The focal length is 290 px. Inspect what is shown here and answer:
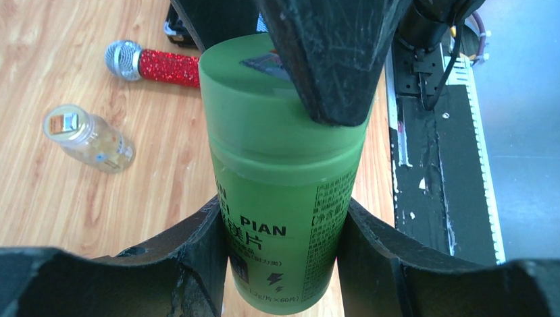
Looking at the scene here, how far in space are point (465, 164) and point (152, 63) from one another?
0.424 m

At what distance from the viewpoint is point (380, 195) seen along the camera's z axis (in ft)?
1.181

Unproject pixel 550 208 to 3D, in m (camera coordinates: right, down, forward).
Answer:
(0.344, 0.064, 0.358)

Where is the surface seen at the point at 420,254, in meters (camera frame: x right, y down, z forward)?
(0.036, 0.024, 0.073)

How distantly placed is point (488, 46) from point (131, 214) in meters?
0.558

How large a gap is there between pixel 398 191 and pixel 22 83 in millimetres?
520

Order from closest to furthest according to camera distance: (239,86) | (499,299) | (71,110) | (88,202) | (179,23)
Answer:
(499,299), (239,86), (71,110), (88,202), (179,23)

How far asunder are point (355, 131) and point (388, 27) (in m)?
0.027

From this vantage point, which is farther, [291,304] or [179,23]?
[179,23]

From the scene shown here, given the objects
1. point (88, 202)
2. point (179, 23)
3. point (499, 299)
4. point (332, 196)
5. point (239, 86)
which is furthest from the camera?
point (179, 23)

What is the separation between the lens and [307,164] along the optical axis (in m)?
0.078

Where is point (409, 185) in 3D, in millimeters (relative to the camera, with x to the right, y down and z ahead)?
(164, 34, 366)

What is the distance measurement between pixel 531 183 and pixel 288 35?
18.09 inches

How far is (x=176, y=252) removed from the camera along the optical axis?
7.2 cm

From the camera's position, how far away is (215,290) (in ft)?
0.339

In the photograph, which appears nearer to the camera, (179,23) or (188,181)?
(188,181)

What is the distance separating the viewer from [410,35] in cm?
40.4

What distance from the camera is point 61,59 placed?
0.416 metres

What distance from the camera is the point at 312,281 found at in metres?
0.113

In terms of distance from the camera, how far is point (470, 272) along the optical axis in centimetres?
4.2

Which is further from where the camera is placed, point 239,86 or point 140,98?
point 140,98

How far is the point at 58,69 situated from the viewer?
41.1 cm

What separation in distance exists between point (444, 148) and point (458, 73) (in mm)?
125
